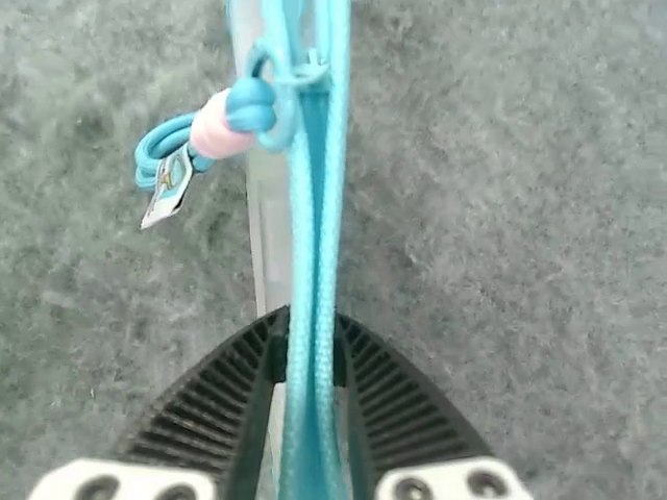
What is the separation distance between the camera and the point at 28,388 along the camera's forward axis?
0.195 meters

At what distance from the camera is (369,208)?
224 millimetres

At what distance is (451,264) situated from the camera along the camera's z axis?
22.7 cm

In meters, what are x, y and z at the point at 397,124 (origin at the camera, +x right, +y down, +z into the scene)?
(0.027, -0.062, 0.232)

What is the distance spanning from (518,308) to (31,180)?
22.9 centimetres

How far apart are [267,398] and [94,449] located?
0.431 feet

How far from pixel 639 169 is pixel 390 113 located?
5.35 inches

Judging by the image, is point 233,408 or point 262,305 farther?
point 262,305

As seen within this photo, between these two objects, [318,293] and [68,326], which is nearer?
[318,293]

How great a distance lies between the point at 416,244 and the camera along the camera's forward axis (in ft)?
0.740

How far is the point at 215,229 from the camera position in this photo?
0.212 m

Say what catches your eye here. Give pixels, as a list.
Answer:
- pink bead (217,121)

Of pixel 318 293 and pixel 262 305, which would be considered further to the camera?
pixel 262 305

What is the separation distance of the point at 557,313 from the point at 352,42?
0.168 meters

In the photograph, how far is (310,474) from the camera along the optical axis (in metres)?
0.118

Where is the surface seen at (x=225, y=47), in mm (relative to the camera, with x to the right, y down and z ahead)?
(-56, -96, 223)

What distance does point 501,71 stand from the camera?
24.3 centimetres

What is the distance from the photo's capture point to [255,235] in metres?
0.214
